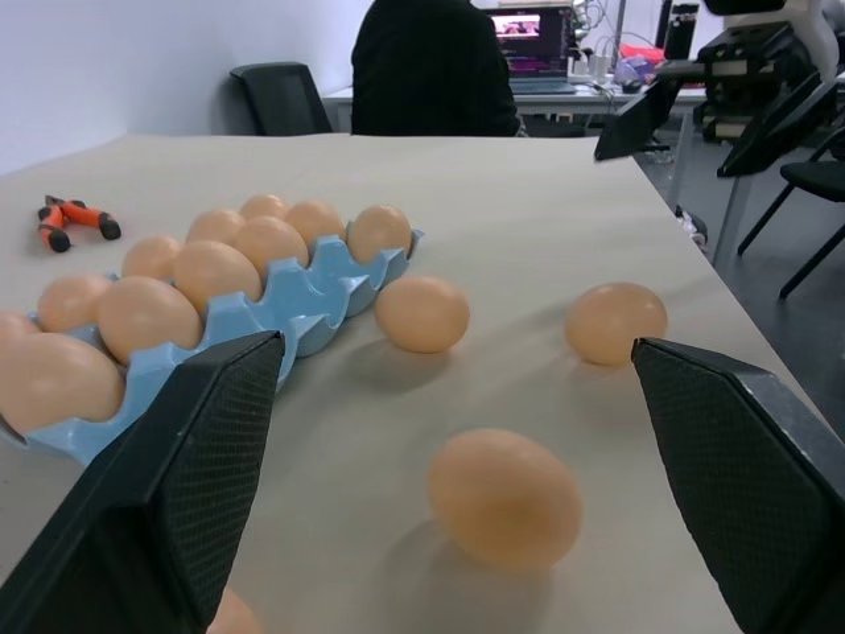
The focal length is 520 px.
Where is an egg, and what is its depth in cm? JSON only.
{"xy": [503, 495], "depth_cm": 15.1}
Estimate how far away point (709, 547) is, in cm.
7.6
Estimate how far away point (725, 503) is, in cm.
7.3
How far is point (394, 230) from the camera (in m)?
0.336
